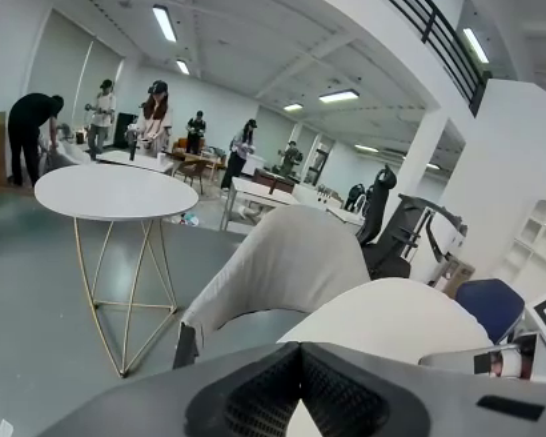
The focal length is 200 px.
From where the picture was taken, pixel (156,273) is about 112 centimeters away.
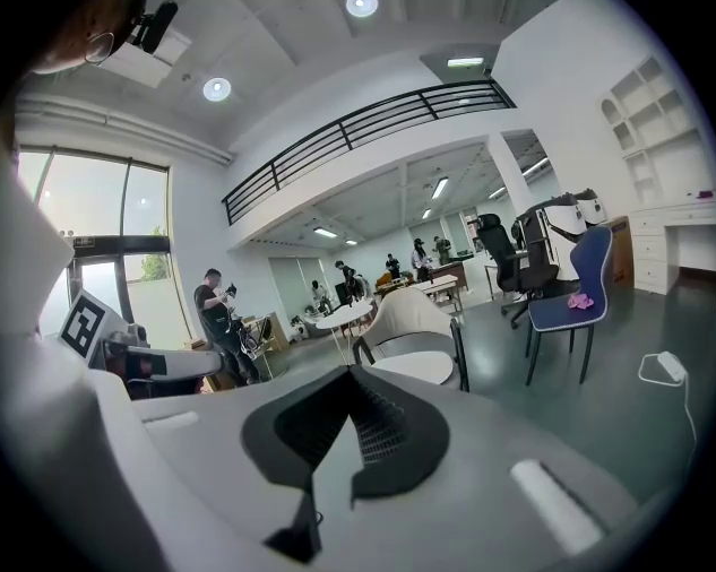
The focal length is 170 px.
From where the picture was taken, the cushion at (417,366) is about 75 centimeters away.
